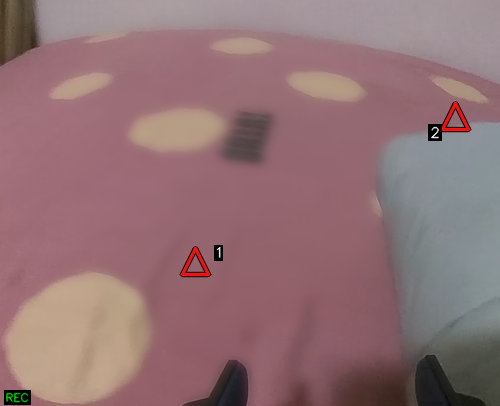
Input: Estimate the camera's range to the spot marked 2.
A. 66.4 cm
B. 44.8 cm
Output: B. 44.8 cm
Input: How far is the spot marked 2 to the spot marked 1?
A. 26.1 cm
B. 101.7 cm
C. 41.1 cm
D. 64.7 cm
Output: C. 41.1 cm
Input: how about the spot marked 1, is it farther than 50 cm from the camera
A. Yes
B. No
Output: B. No
